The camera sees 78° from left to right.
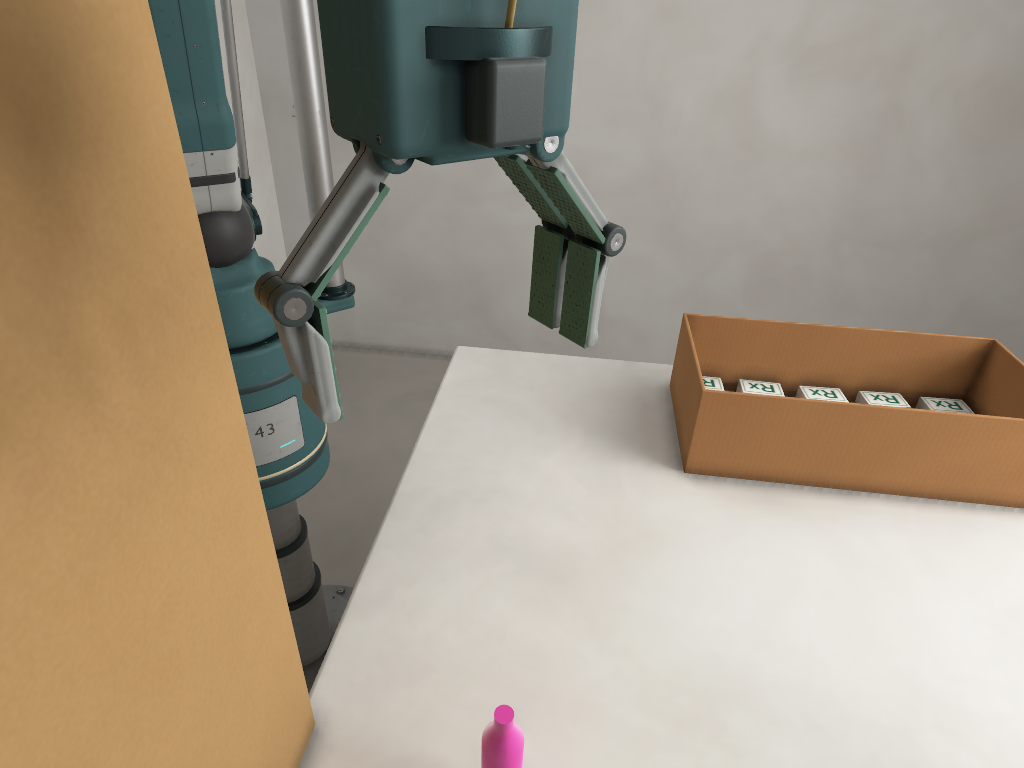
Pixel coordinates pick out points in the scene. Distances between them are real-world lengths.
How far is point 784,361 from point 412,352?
2081 mm

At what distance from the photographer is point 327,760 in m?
0.825

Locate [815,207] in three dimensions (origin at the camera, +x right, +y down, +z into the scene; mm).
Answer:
(1274, -741, 2652)

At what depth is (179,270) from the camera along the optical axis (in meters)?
0.478

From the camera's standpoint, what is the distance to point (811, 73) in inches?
94.57

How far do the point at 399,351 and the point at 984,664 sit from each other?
271.4 cm

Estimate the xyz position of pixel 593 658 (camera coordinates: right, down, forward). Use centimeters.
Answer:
(12.4, 41.9, 96.5)

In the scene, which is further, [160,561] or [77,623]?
[160,561]

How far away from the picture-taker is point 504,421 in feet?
4.888

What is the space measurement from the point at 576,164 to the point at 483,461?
175.2 centimetres

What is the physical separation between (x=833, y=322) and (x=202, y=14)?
9.271ft

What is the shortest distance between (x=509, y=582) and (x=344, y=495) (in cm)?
139.6

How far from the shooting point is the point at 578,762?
0.834 m

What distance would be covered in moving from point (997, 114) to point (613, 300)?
1.610 m

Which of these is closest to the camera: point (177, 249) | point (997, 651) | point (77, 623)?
point (77, 623)

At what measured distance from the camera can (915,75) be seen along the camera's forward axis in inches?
93.05

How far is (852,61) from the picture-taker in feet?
7.761

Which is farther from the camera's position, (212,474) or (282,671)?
(282,671)

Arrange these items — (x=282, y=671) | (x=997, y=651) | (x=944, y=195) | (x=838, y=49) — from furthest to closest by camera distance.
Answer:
(x=944, y=195) → (x=838, y=49) → (x=997, y=651) → (x=282, y=671)

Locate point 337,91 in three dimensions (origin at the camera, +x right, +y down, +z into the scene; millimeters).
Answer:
(-81, -136, 295)

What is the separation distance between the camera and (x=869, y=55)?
2349mm

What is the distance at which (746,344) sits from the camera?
1.556 meters

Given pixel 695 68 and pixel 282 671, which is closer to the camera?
pixel 282 671
